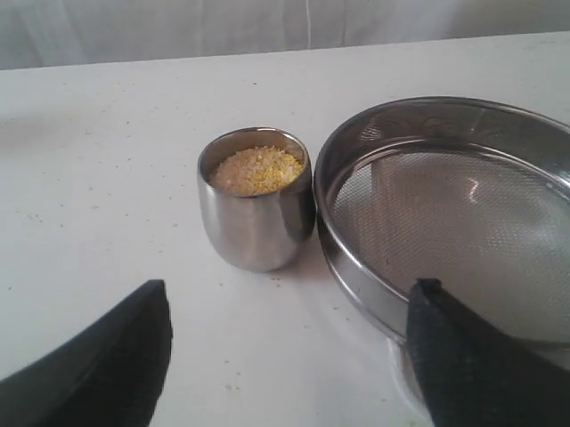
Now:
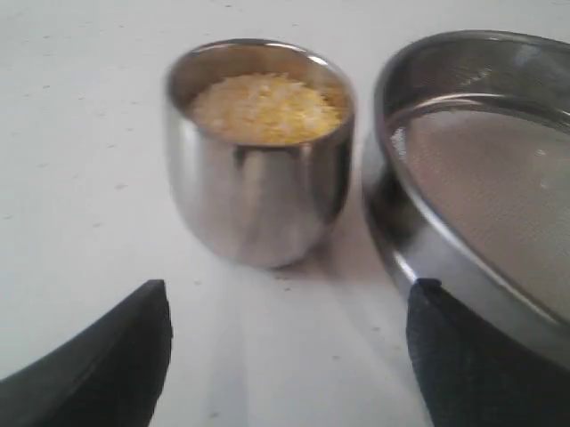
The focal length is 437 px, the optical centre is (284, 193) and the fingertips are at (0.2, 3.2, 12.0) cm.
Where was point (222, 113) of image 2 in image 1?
[231, 175]
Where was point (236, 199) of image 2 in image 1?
[239, 230]
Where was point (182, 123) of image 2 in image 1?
[206, 185]
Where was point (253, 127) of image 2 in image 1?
[249, 183]
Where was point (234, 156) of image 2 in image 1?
[235, 203]
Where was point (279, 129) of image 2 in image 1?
[265, 183]
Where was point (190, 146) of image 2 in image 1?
[211, 198]
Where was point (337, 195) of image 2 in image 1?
[305, 223]
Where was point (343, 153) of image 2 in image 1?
[303, 195]
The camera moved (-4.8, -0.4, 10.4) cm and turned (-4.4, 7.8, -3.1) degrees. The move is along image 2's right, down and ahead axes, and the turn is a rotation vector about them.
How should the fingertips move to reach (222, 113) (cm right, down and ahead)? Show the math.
Match in image 1: (231, 175)
Lens distortion: small
Without the rotation = (231, 175) rotated by (4.4, -7.8, 3.1) degrees = (171, 136)
Disparity in x = 171 - 222 = -51 px
Pixels from centre = 171 - 284 = -113 px
Depth = (focal length * move right - pixels from centre * move ahead) / disparity = (437 * (-4.8) - (-113) * 10.4) / (-51) = (-2097.6 - (-1175.2)) / (-51) = -922.4 / (-51) = 18.1 cm
Right of the camera = (x - centre x) * depth / focal length = (222 - 284) * 18.1 / 437 = -2.6 cm
Down from the camera = (y - centre y) * depth / focal length = (113 - 193) * 18.1 / 437 = -3.3 cm
Offset = (right, down, depth) - fingertips = (-2.6, -3.3, 18.1) - (0.2, 3.2, 12.0) = (-2.8, -6.5, 6.1) cm
Between the fingers? no
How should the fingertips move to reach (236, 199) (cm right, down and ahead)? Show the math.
Match in image 1: (239, 230)
Lens distortion: small
Without the rotation = (239, 230) rotated by (4.4, -7.8, 3.1) degrees = (177, 193)
Disparity in x = 177 - 236 = -59 px
Pixels from centre = 177 - 284 = -107 px
Depth = (focal length * move right - pixels from centre * move ahead) / disparity = (437 * (-4.8) - (-107) * 10.4) / (-59) = (-2097.6 - (-1112.8)) / (-59) = -984.8 / (-59) = 16.7 cm
Right of the camera = (x - centre x) * depth / focal length = (236 - 284) * 16.7 / 437 = -1.8 cm
Down from the camera = (y - centre y) * depth / focal length = (199 - 193) * 16.7 / 437 = 0.2 cm
Offset = (right, down, depth) - fingertips = (-1.8, 0.2, 16.7) - (0.2, 3.2, 12.0) = (-2.0, -3.0, 4.7) cm
Between the fingers? no
